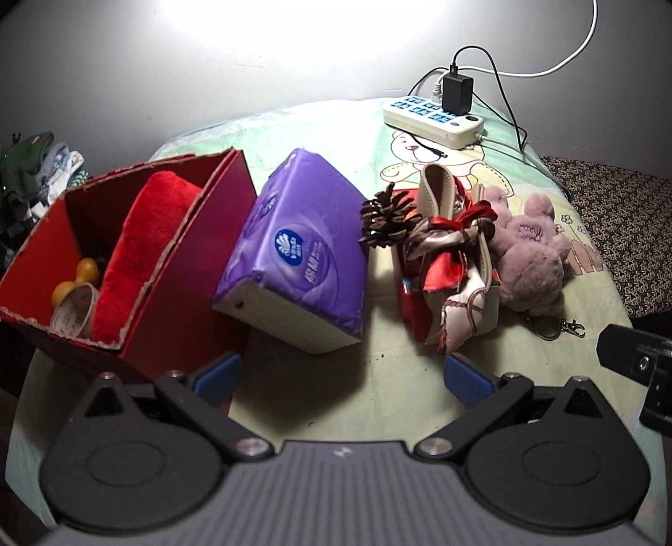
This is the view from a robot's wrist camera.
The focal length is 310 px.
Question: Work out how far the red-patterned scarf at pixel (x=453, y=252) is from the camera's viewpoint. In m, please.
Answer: 0.191 metres

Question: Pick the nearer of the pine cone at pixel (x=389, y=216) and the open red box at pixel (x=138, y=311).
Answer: the open red box

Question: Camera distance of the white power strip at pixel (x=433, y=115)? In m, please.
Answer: 0.431 metres

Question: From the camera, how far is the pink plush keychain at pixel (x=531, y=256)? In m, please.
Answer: 0.220 metres

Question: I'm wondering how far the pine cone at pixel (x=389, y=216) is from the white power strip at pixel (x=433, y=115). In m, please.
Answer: 0.315 metres

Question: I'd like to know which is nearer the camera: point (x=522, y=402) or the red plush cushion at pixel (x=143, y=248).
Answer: point (x=522, y=402)

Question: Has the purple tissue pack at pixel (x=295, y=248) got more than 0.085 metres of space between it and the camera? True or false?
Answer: true

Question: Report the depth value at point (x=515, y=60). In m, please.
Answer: 0.448 metres

